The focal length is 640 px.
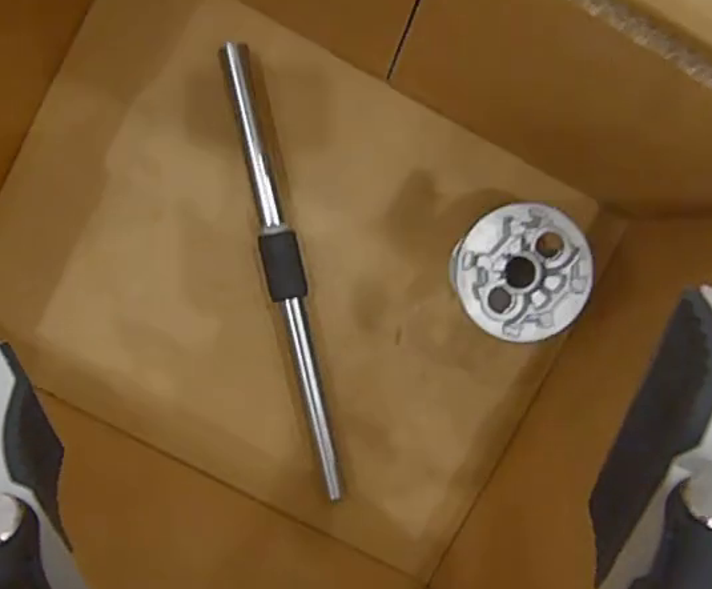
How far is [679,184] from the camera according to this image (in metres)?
0.245

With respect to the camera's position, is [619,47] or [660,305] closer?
[619,47]

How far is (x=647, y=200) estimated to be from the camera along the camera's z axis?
11.01 inches

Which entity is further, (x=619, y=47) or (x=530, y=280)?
(x=530, y=280)

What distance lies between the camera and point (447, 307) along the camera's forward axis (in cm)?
32.2

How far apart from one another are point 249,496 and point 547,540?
14.8cm

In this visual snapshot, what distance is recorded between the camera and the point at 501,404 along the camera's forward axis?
1.068 feet

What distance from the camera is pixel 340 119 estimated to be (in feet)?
1.038

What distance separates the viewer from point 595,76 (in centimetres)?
19.8

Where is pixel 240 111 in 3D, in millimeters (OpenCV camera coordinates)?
(-57, -82, 299)

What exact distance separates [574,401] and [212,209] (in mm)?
192

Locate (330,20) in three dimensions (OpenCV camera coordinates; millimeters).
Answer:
(-13, -114, 272)

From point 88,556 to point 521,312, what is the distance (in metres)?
0.186

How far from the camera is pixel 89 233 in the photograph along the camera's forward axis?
1.035 feet

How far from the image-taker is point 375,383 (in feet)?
1.063

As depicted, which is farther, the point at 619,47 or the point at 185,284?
the point at 185,284

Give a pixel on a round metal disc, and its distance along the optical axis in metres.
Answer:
[527, 271], 0.271 metres

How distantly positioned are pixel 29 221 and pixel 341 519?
0.701 feet

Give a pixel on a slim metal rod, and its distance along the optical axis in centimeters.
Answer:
(284, 265), 30.4 centimeters
